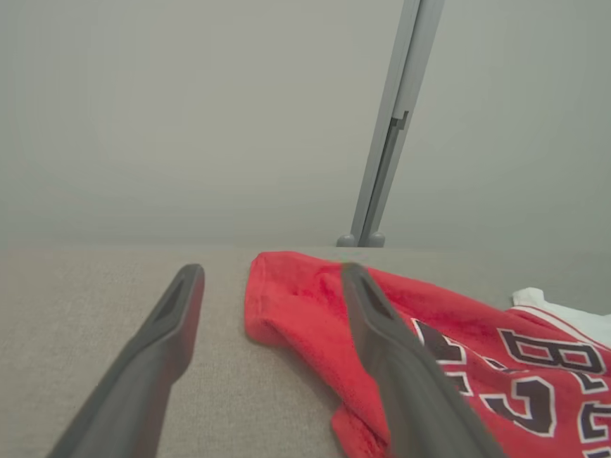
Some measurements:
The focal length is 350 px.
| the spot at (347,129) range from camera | 660 mm. |
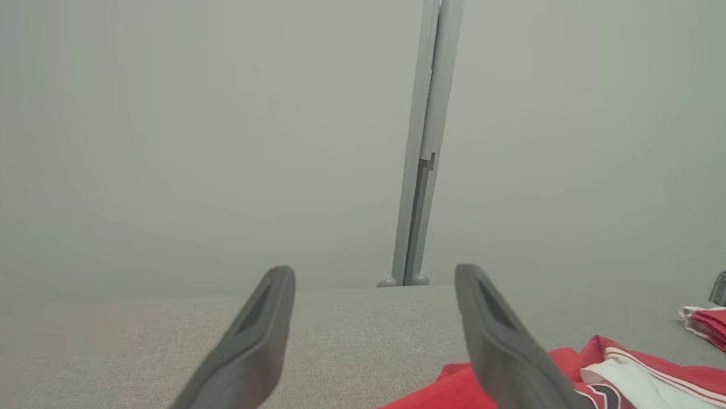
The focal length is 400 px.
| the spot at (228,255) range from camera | 727 mm. |
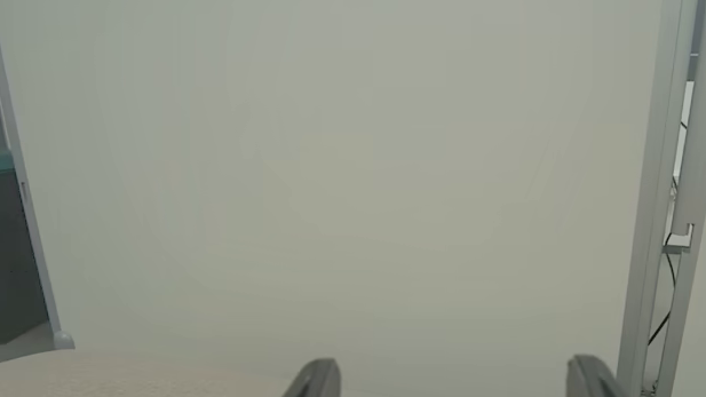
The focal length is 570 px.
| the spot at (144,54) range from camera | 899 mm. |
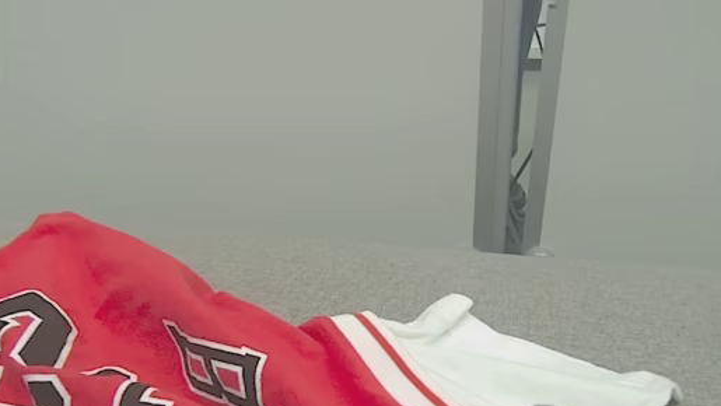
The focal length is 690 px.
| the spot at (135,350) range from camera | 264 mm. |
